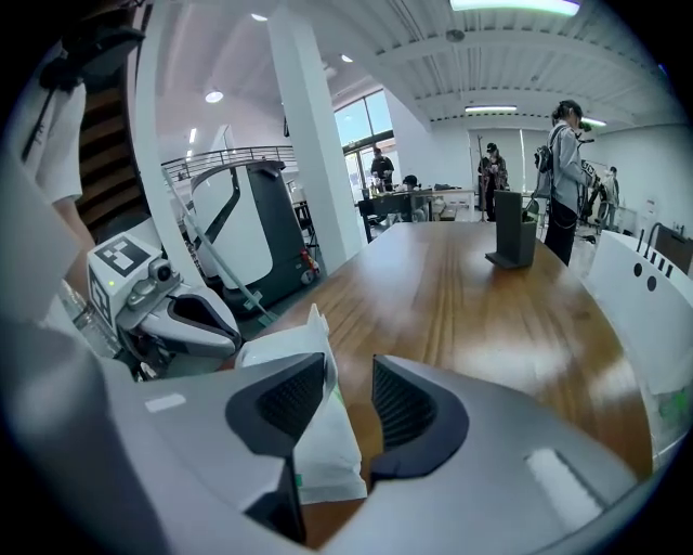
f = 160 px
[INFO] closest to lens, the point at [478, 372] or the point at [364, 322]: point at [478, 372]
[INFO] the point at [419, 245] depth (from camera) (cm): 48.4
[INFO] depth to the point at [323, 199] (cm): 96.6
[INFO] measured depth of the point at [348, 422] (cm): 12.2
[INFO] distance camera to the point at [449, 231] (cm): 55.6
[INFO] the point at [257, 139] z-depth (cm): 498.2
